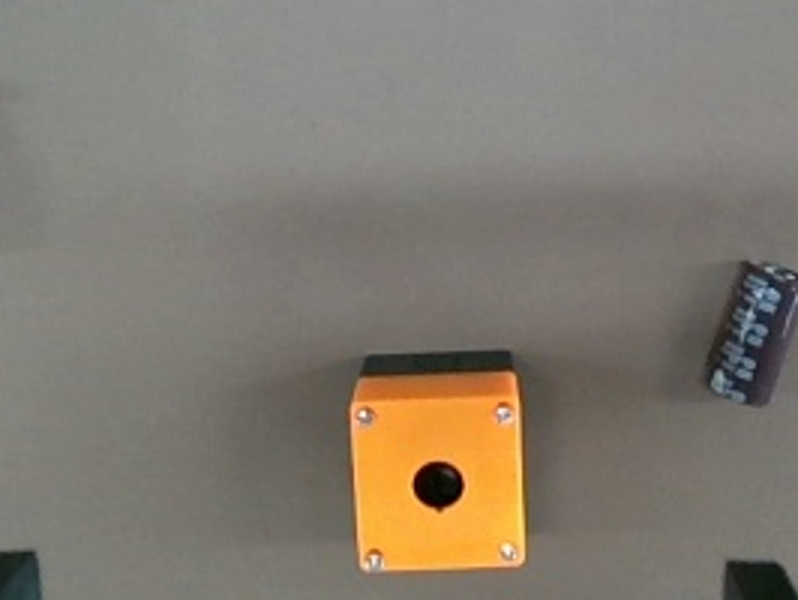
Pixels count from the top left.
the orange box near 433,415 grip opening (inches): 2.8
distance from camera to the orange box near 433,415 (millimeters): 495
